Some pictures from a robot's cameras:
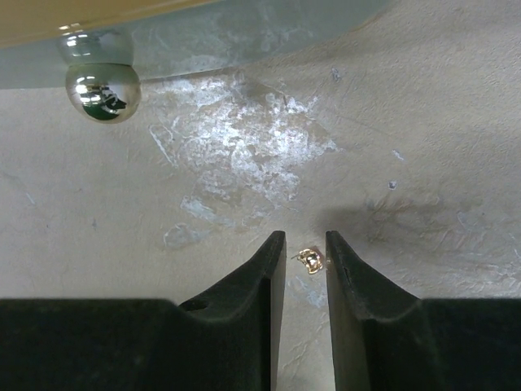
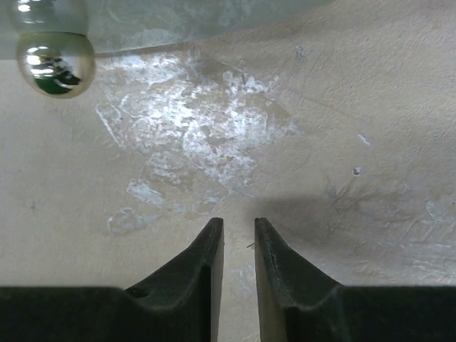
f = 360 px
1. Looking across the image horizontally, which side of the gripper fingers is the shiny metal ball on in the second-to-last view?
left
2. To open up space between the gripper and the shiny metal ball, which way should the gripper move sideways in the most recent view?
right
